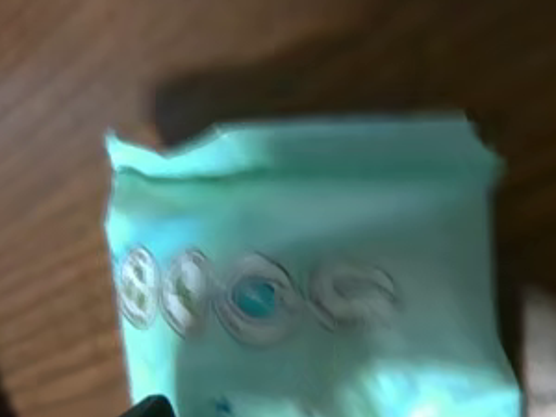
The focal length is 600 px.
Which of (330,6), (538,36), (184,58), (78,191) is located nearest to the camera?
(538,36)

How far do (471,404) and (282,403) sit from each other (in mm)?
33

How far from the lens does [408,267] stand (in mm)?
100

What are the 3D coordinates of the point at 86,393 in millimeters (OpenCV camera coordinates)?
(-50, 49, 170)

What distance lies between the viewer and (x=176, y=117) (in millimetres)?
133

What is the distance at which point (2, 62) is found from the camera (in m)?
0.17

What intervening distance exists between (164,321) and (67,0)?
8.0 cm

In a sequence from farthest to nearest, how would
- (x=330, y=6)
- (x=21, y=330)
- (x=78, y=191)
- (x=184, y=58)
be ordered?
(x=21, y=330)
(x=78, y=191)
(x=184, y=58)
(x=330, y=6)

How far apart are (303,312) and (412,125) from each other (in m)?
0.04

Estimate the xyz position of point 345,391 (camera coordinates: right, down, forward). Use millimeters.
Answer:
(12, 32, 104)

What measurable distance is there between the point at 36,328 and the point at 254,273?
3.78 inches

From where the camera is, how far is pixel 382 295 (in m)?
0.10

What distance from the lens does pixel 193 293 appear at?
0.361ft

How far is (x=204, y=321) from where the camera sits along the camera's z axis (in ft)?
0.36

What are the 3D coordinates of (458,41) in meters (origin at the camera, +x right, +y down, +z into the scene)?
(0.029, -0.027, 0.094)

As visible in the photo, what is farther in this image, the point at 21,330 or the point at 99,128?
the point at 21,330

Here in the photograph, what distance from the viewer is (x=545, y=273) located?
9.2 centimetres

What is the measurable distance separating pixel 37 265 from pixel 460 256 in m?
0.12

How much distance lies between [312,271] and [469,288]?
27 mm

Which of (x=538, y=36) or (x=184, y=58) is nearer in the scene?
(x=538, y=36)

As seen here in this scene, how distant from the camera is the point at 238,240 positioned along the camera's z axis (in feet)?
0.35

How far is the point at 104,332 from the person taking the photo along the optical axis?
16.0 cm
